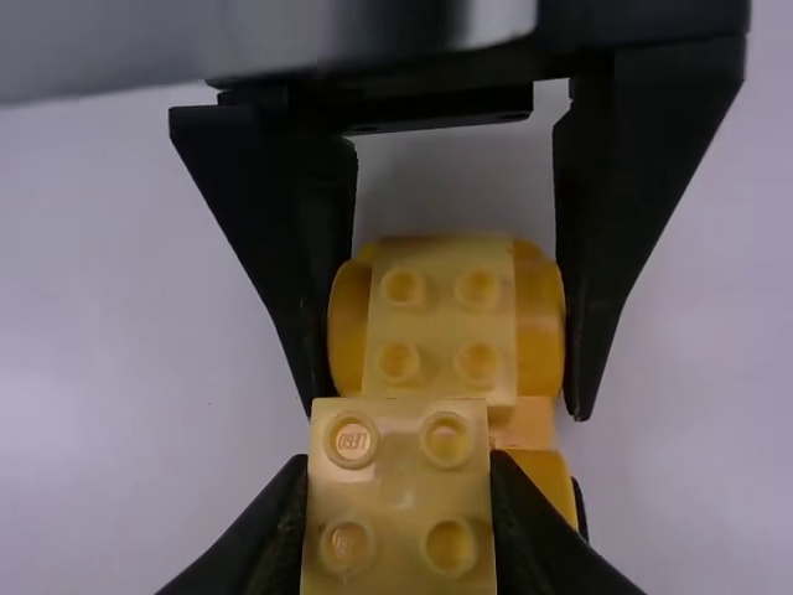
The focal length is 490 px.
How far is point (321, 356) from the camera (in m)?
0.113
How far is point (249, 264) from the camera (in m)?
0.100
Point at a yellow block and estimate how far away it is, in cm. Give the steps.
Pixel: (398, 515)
Edge pixels: (309, 496), (488, 496)
Size in pixels = 488 - 309 = 179 px
True size: about 3.0 cm
Depth = focal length * true size / size in pixels = 490 * 3.0 / 179 = 8.2 cm
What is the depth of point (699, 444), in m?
0.126
